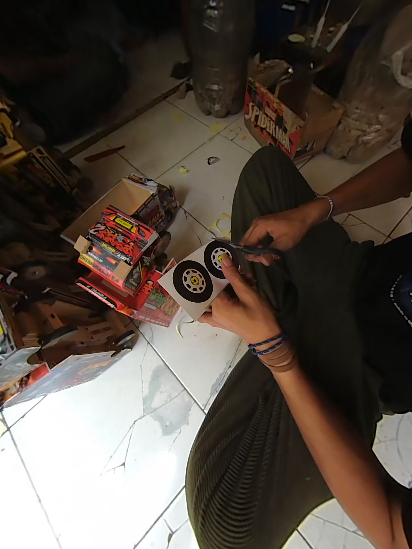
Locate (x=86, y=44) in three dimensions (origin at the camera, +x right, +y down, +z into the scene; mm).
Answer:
(-511, -985, 780)

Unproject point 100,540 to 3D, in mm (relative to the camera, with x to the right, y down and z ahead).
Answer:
(-232, 584, 400)

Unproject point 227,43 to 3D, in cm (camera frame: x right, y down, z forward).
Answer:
(7.8, -84.5, 66.7)

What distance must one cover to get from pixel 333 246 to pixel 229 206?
390 mm

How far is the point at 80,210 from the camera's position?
2.180 feet

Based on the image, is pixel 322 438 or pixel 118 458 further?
pixel 118 458

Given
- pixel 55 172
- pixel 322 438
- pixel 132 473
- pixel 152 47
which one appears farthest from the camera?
pixel 152 47

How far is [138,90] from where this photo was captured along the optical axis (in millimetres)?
877

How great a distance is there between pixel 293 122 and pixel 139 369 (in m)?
0.92

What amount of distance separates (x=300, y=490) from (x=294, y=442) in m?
0.05

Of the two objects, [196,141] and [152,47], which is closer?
[196,141]

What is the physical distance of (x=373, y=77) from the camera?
1.686 feet

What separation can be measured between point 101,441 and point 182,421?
21.0 centimetres

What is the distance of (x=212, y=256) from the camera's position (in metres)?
0.27

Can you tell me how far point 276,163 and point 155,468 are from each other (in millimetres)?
793

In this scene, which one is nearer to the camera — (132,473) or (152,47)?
(132,473)

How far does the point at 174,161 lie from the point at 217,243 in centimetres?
69.1

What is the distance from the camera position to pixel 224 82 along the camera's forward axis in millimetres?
763

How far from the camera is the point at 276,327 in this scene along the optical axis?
237 millimetres

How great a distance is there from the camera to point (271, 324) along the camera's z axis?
0.24m

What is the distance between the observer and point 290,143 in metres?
0.66

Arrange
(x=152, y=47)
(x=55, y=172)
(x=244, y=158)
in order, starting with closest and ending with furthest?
(x=55, y=172)
(x=244, y=158)
(x=152, y=47)

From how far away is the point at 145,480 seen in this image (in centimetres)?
43.7
